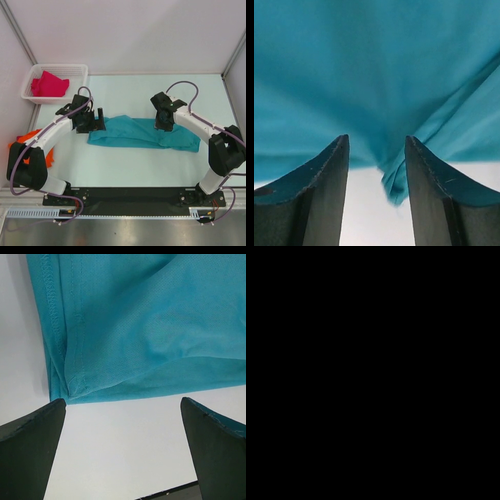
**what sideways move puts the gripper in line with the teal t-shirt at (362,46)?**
left by 11 mm

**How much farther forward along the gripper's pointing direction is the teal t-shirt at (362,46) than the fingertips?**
82 mm

